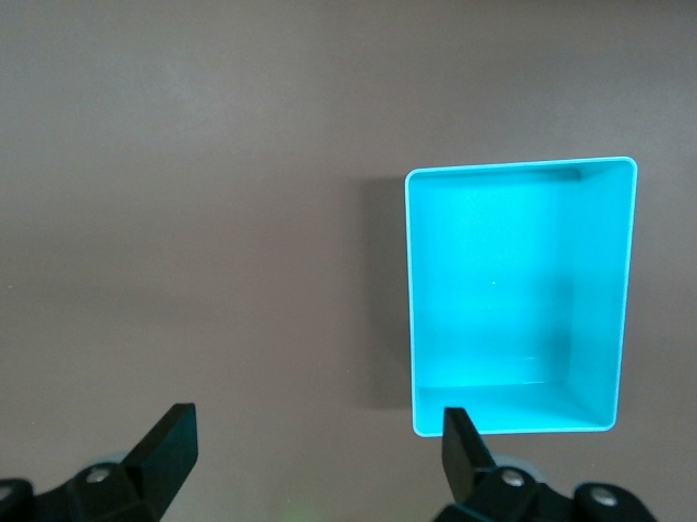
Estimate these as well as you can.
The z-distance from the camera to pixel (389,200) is 55.3 centimetres.
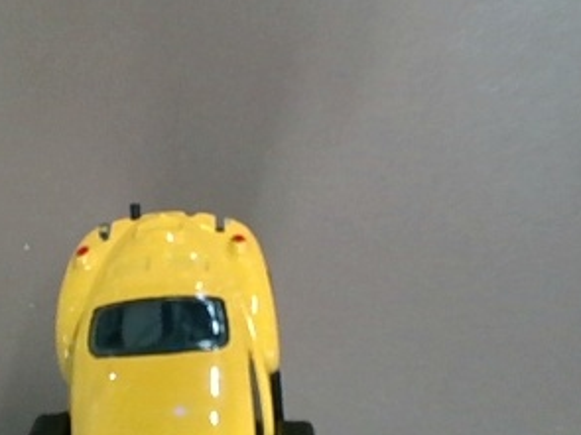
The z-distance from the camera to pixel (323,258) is 27.7 centimetres.
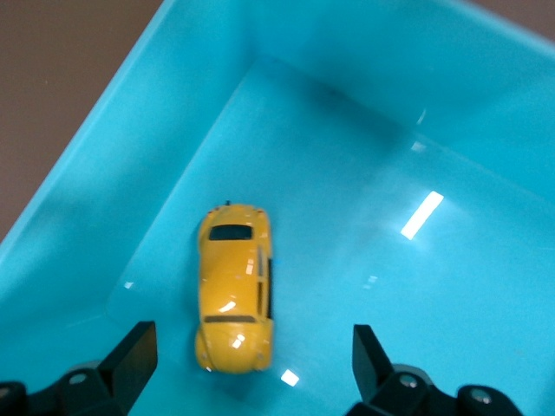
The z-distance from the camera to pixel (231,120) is 24.1 centimetres.
